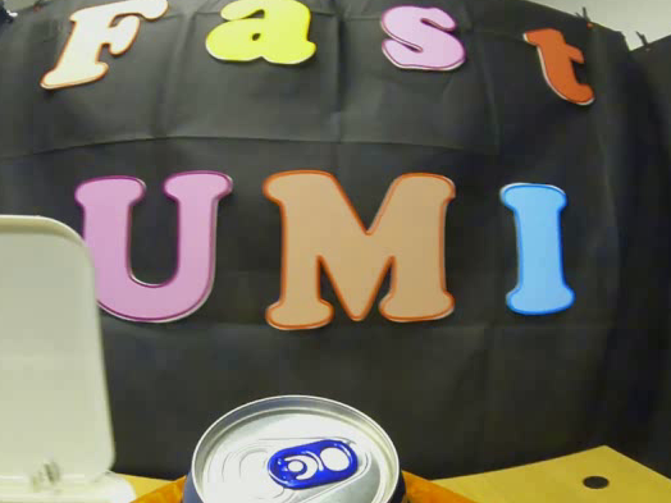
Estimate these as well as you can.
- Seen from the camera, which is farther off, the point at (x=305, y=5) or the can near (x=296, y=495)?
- The point at (x=305, y=5).
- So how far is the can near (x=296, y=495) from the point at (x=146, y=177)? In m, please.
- 0.733 meters.
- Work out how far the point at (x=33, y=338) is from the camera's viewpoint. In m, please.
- 0.191 meters.
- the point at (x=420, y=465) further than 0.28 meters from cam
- Yes.
